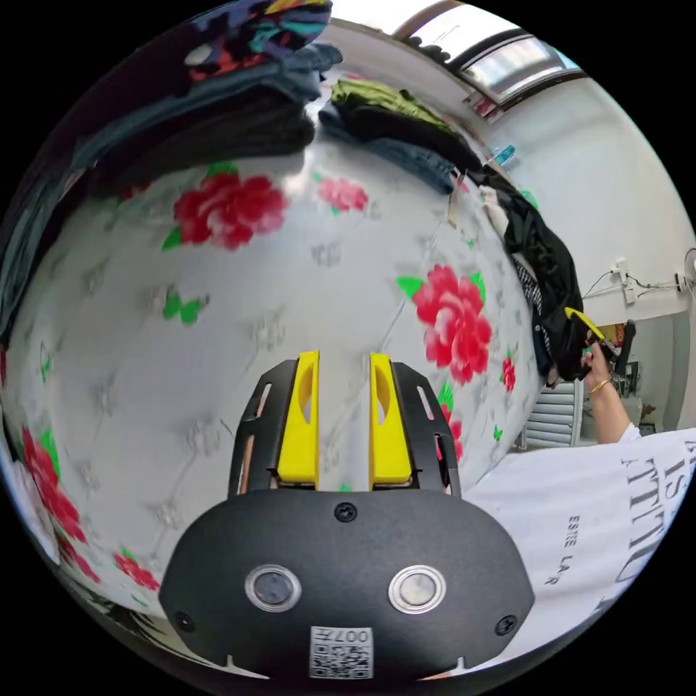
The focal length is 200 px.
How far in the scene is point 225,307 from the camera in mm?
163

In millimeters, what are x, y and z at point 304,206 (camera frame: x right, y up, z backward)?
(-58, 181, -210)

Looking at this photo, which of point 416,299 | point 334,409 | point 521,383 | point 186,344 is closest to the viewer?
point 186,344

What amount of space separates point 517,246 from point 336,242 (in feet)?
2.046

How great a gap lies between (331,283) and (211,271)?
0.125 m

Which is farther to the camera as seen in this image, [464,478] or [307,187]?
[464,478]

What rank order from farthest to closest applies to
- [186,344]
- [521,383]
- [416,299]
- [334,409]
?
[521,383] > [416,299] > [334,409] > [186,344]

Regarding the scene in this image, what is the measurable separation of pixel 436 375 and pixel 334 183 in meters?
0.311

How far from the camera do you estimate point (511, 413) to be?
372mm

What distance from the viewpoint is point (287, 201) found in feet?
0.659

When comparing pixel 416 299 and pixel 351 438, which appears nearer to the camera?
pixel 351 438

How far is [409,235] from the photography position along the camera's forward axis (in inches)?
10.80

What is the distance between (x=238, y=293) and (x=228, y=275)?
2.2 cm

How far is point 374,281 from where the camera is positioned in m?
0.234

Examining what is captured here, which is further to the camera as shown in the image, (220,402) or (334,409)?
(334,409)

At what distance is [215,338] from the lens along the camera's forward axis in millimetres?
156

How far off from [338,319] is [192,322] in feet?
0.469

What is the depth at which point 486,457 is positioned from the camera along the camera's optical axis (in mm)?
313

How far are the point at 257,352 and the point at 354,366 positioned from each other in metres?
0.098

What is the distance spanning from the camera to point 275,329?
0.181 meters

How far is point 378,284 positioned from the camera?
9.28 inches

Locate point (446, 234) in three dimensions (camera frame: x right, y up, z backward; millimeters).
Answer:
(178, 221, -320)

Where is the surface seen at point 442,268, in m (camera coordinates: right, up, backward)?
(0.147, 0.136, -0.294)
